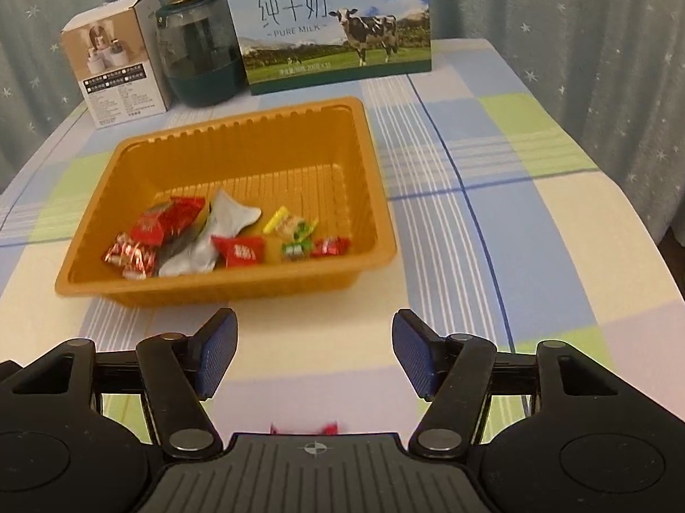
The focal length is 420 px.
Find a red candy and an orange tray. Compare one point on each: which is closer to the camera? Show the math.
Red candy: at (245, 250), depth ≈ 35.2 cm
Orange tray: at (308, 158), depth ≈ 44.8 cm
Compare the depths: 35.2 < 44.8
Closer to the camera: red candy
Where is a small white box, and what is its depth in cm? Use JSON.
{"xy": [110, 43], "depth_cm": 54.9}
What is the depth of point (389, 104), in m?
0.540
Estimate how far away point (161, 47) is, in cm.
55.1
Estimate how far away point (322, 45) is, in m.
0.570
